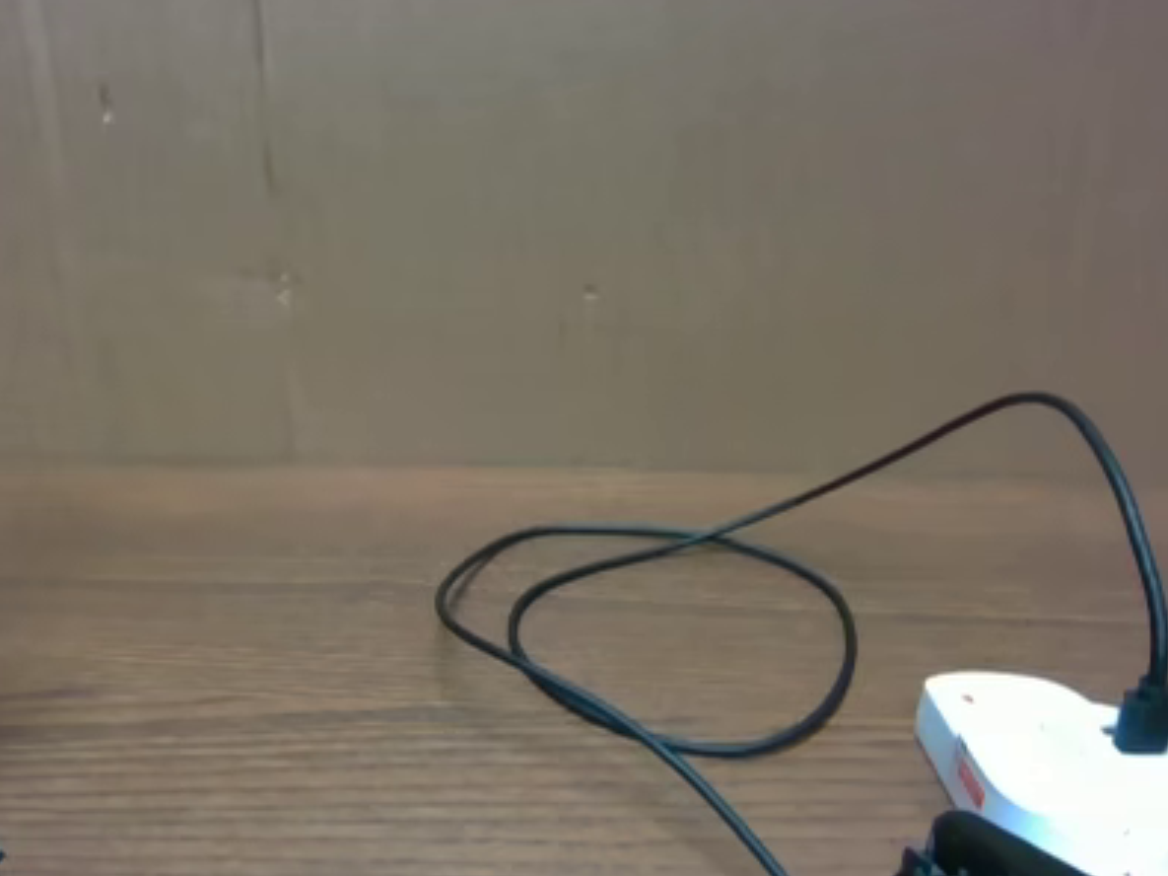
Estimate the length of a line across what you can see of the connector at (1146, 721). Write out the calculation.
Physical size ≈ 2.2 cm
Endpoints: (1139, 753), (1155, 681)
Size in pixels = √((1155 − 1139)² + (753 − 681)²) = 74 px
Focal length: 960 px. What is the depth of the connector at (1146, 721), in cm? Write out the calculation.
Distance = focal length × physical size / size in pixels = 960 × 2.2 / 74 = 28.5 cm
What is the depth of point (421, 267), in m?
0.59
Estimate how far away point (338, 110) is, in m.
0.55
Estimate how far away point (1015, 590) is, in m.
0.48
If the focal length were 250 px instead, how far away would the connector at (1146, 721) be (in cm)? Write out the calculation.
Distance = focal length × physical size / size in pixels = 250 × 2.2 / 74 = 7.4 cm
